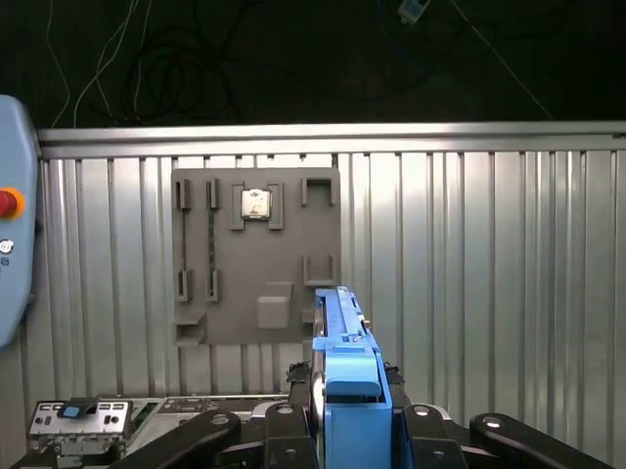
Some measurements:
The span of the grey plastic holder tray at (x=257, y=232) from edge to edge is 8 inches.
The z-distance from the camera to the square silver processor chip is 18 inches.
